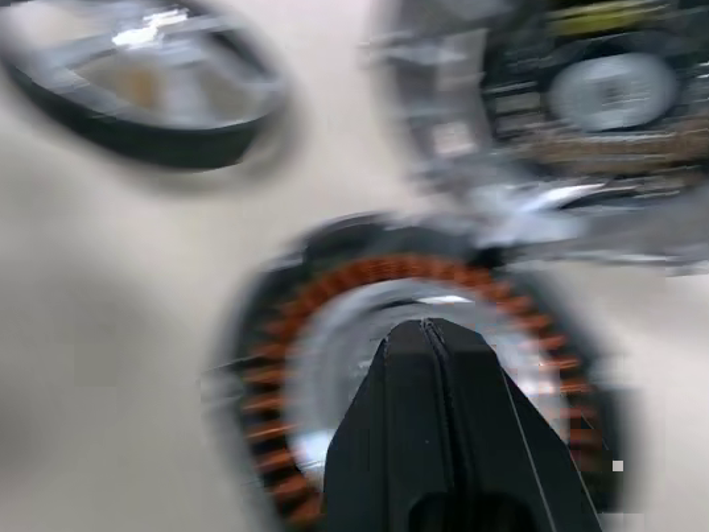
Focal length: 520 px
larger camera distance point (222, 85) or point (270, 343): Point (222, 85).
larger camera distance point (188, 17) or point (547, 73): Point (188, 17).
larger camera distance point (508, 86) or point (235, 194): Point (235, 194).
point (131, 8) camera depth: 0.160 m.
